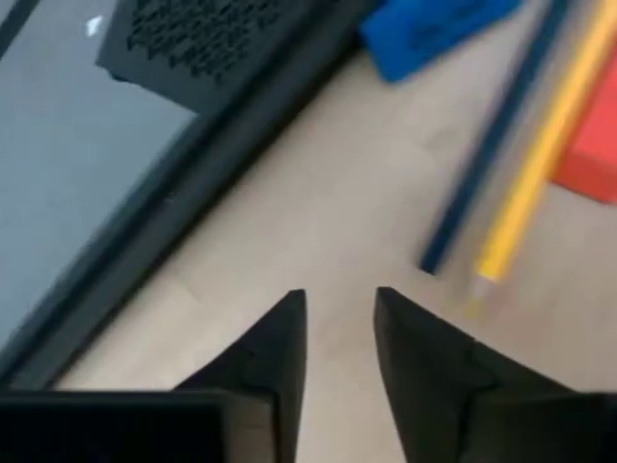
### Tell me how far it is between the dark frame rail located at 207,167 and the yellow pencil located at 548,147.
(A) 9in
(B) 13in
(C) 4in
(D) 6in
(C) 4in

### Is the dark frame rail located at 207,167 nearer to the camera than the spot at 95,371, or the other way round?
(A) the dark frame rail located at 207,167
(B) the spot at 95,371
(A) the dark frame rail located at 207,167

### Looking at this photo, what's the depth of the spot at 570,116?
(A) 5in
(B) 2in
(A) 5in

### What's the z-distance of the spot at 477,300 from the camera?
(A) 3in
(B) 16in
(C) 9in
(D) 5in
(D) 5in

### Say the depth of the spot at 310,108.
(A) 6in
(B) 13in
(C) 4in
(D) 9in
(A) 6in

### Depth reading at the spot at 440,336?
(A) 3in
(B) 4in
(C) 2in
(A) 3in

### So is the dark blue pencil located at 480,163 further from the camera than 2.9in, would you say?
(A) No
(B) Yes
(B) Yes

